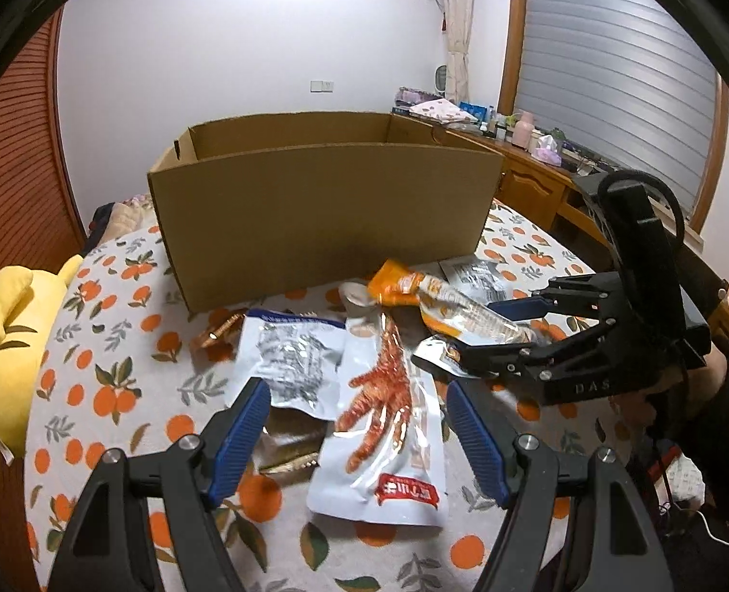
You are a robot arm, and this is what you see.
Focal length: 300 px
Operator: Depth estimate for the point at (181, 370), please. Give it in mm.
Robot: 172 mm
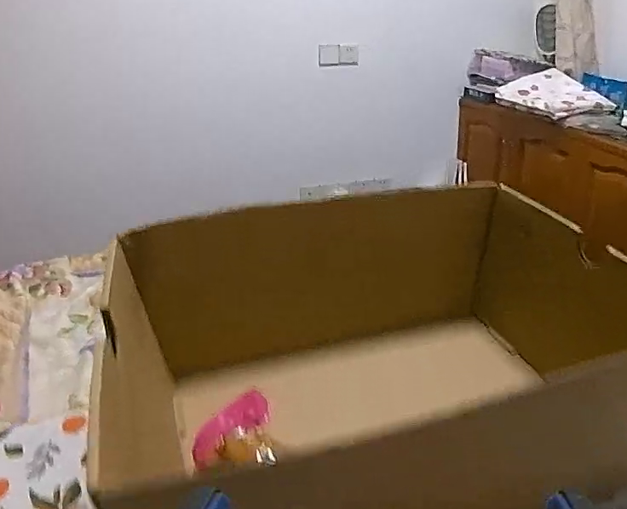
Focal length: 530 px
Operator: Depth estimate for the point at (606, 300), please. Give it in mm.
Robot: 300 mm
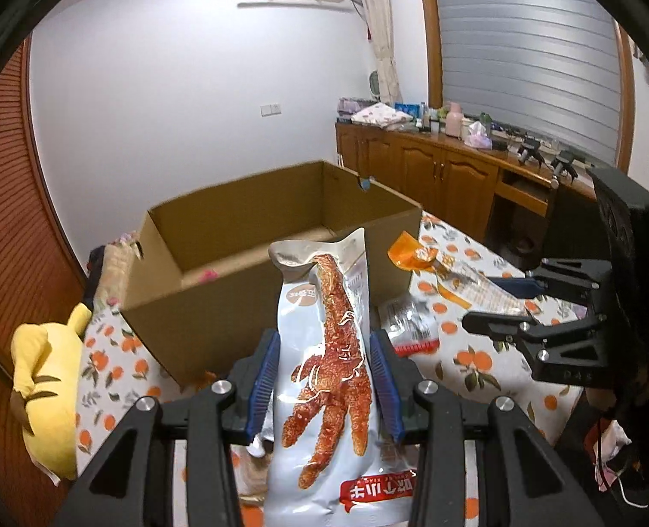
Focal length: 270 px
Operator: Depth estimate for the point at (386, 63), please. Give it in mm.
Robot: 1596 mm
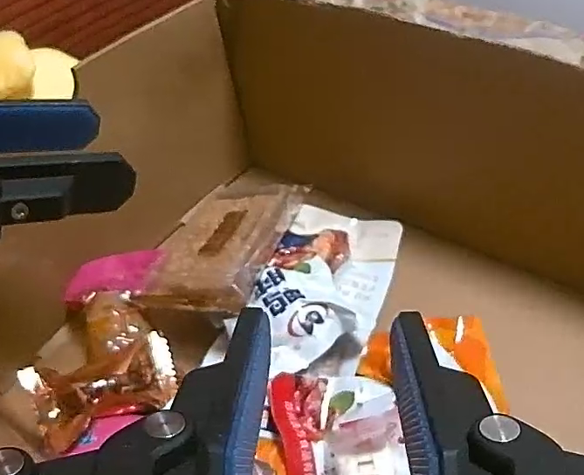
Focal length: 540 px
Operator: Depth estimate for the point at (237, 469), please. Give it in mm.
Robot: 79 mm
